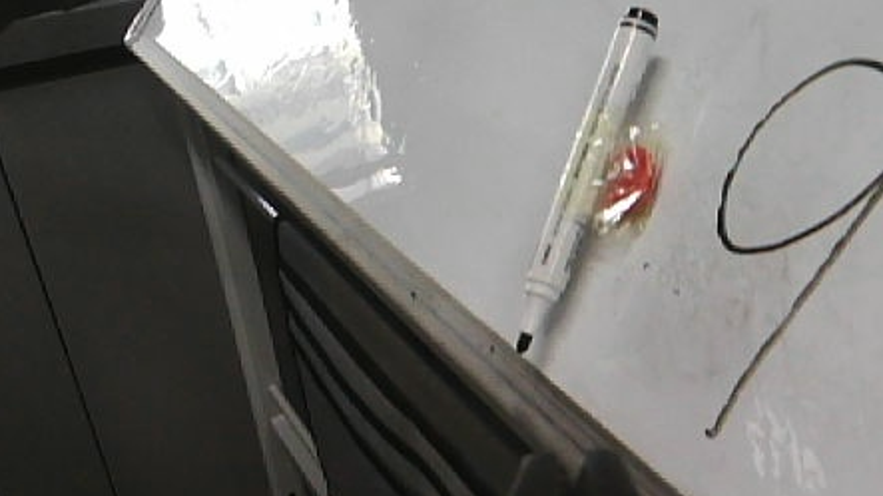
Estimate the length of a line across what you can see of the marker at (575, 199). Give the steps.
Actual span ≈ 13.3 cm
Endpoints: (521, 352), (643, 10)
Span in pixels = √((643 - 521)² + (352 - 10)²) = 363 px
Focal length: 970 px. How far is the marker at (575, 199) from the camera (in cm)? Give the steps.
Depth = focal length × actual span / span in pixels = 970 × 13.3 / 363 = 35.5 cm
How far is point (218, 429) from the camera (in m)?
1.202
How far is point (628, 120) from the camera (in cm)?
38.0
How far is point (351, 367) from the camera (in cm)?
63.6
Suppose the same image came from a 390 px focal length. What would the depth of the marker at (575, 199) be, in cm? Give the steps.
Depth = focal length × actual span / span in pixels = 390 × 13.3 / 363 = 14.3 cm
